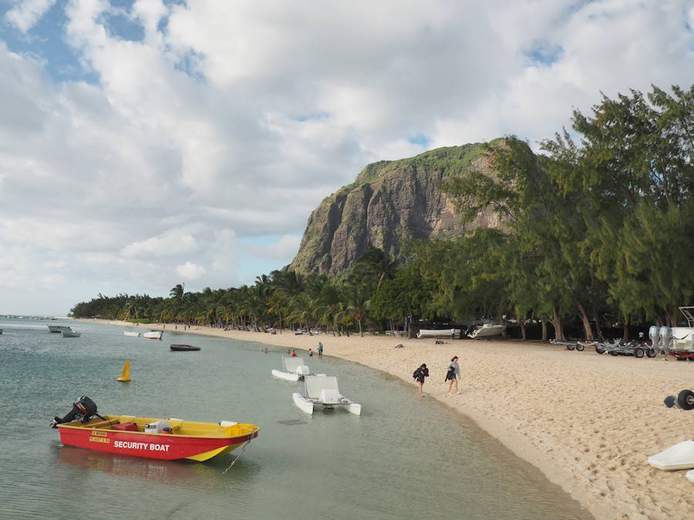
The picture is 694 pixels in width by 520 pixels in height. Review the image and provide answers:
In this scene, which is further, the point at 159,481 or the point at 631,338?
the point at 631,338

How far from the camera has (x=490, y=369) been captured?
3019 cm

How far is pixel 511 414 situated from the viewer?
62.4 feet

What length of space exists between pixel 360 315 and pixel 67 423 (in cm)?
5947

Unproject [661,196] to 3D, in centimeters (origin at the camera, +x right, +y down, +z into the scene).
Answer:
(2721, -548, 4234)

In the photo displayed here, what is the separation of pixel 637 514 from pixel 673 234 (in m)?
34.7

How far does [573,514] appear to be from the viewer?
10.1 metres

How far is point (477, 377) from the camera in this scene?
92.8ft

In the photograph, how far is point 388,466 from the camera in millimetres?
13867

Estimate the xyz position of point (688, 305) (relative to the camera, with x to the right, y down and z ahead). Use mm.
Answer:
(27716, 3695, 39719)

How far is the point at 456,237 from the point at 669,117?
88.4 ft

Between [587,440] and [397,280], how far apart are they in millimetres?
54525

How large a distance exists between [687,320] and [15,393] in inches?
1761

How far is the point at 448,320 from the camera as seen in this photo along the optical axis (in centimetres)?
7975

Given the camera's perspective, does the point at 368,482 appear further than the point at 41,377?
No

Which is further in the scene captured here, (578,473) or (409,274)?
(409,274)

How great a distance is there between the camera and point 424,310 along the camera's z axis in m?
65.5

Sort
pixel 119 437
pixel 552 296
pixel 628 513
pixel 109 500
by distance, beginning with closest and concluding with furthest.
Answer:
pixel 628 513
pixel 109 500
pixel 119 437
pixel 552 296

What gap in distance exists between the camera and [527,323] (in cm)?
7619

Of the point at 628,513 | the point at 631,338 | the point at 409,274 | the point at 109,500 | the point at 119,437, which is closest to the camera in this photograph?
the point at 628,513

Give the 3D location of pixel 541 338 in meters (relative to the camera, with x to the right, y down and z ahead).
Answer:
(25.76, 10.41, 64.69)

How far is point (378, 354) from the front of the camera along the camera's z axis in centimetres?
4928

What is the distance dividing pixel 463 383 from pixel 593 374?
664cm
